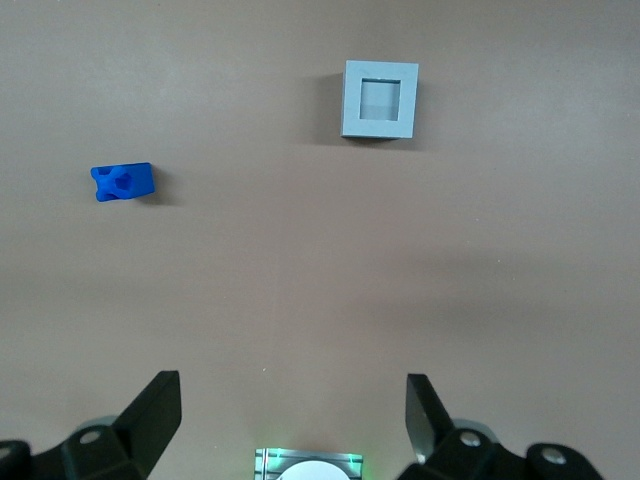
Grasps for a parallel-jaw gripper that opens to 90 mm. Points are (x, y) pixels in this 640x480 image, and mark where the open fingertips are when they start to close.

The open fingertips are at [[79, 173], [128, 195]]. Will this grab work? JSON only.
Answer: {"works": false, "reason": "slips"}

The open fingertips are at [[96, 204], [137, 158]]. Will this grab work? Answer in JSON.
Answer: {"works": true}

